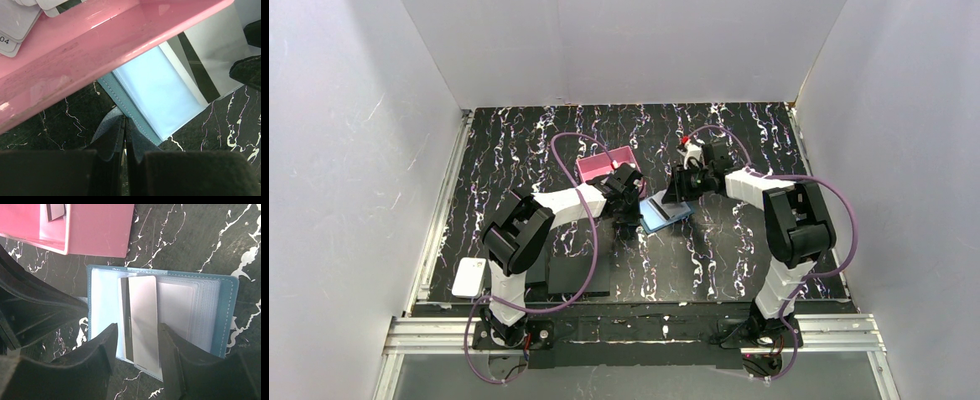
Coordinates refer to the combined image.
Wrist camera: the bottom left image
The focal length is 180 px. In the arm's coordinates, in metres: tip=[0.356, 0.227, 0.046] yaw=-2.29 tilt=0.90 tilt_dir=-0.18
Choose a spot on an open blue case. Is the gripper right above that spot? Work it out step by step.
Open blue case: pixel (226, 310)
Where the gripper would land: (144, 323)
Offset right in the image ≈ 0.065 m
Offset up in the image ≈ 0.016 m
Image right, in the arm's axes = (cos(yaw), sin(yaw)) = (cos(-2.29), sin(-2.29)) = (-0.659, -0.752)
Image up, in the arm's axes = (-sin(yaw), cos(yaw)) = (0.752, -0.659)
Move = offset right · image right + offset up · image up = 0.065 · (-0.659, -0.752) + 0.016 · (0.752, -0.659) = (-0.031, -0.059) m
New position = tip + move = (0.356, 0.227) + (-0.031, -0.059) = (0.325, 0.168) m
Length of the move = √((-0.031)² + (-0.059)²) = 0.067 m
Lined up (within 0.02 m)? 0.067 ≥ 0.02, so no
